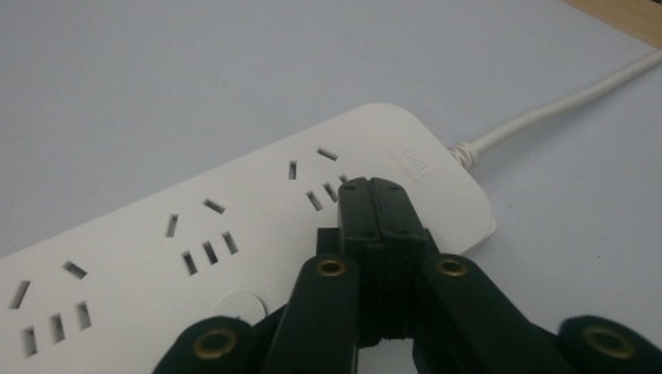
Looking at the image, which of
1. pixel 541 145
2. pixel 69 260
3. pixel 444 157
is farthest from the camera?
pixel 541 145

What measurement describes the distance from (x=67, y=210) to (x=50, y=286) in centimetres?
5.9

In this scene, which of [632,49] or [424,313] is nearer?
[424,313]

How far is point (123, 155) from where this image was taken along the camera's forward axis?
0.525ft

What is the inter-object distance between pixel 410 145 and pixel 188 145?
0.328 feet

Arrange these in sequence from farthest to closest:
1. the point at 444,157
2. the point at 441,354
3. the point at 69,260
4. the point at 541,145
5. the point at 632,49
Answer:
the point at 632,49, the point at 541,145, the point at 444,157, the point at 69,260, the point at 441,354

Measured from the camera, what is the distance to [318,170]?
121mm

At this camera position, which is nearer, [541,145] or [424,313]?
[424,313]

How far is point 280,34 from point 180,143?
92 mm

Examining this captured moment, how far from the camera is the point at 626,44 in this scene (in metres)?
0.215

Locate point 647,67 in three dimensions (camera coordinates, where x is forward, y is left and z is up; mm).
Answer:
(203, -177, 67)

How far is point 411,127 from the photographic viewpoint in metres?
0.133

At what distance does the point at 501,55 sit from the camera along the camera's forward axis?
20.6cm

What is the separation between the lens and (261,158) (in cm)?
12.3

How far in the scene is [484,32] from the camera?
217mm

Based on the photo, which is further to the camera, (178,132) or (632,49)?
(632,49)

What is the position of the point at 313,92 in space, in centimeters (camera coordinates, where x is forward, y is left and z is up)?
(18.6, 0.9, 4.9)

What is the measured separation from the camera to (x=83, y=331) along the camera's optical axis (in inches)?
3.61

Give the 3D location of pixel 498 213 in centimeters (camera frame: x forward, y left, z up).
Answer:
(15.2, -7.0, -1.1)

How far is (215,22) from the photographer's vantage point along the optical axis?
0.213 metres

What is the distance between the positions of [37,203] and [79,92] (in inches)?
2.53

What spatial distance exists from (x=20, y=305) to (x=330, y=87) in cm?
15.0

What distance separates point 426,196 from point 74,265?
10.7 centimetres
